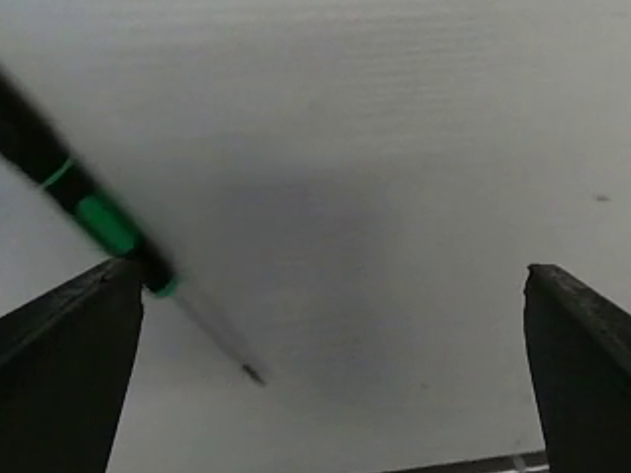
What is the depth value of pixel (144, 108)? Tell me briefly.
Estimated at 22.9 cm.
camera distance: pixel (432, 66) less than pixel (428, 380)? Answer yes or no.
yes
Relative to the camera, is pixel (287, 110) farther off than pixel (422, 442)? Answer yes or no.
no
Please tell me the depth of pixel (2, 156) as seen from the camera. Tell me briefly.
22.1 cm.
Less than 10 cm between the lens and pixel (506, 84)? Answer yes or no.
no
